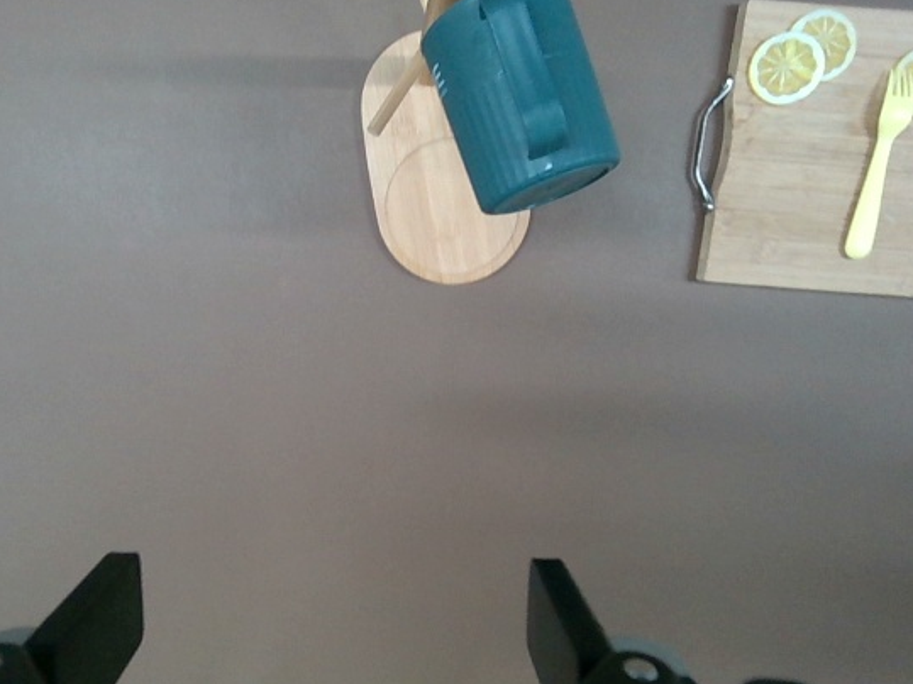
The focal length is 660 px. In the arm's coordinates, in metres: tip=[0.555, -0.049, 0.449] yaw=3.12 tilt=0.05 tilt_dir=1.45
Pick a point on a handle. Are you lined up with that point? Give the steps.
Handle: at (505, 11)
Where the gripper would land: (369, 349)
Gap right in the image: about 0.071 m
Gap up in the image: about 0.195 m
Image right, in the arm's axes = (cos(yaw), sin(yaw)) = (cos(3.12), sin(3.12)) = (-1.000, 0.022)
Image up, in the arm's axes = (-sin(yaw), cos(yaw)) = (-0.022, -1.000)
Move = gap right * image right + gap up * image up = 0.071 * (-1.000, 0.022) + 0.195 * (-0.022, -1.000) = (-0.075, -0.193) m
Goal = tip + move = (0.555, -0.049) + (-0.075, -0.193) = (0.480, -0.242) m
Length of the move = sqrt((-0.075)^2 + (-0.193)^2) = 0.207 m
Lined up (within 0.02 m)? 0.207 >= 0.02, so no
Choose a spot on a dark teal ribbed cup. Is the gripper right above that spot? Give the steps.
Dark teal ribbed cup: at (505, 51)
Where the gripper would land: (369, 349)
Gap right in the image: about 0.071 m
Gap up in the image: about 0.178 m
Image right, in the arm's axes = (cos(yaw), sin(yaw)) = (cos(3.12), sin(3.12)) = (-1.000, 0.022)
Image up, in the arm's axes = (-sin(yaw), cos(yaw)) = (-0.022, -1.000)
Move = gap right * image right + gap up * image up = 0.071 * (-1.000, 0.022) + 0.178 * (-0.022, -1.000) = (-0.075, -0.176) m
Goal = tip + move = (0.555, -0.049) + (-0.075, -0.176) = (0.480, -0.225) m
Length of the move = sqrt((-0.075)^2 + (-0.176)^2) = 0.191 m
Lined up (within 0.02 m)? 0.191 >= 0.02, so no
